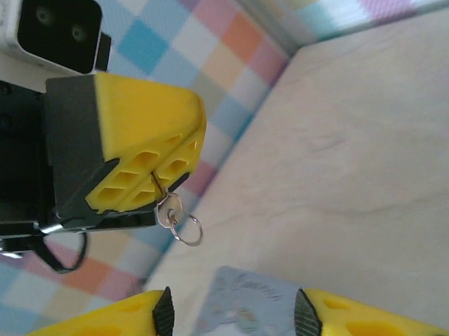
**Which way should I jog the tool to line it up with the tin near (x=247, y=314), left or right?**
Right.

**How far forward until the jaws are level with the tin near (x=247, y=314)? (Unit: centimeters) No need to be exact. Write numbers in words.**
Eighteen centimetres.

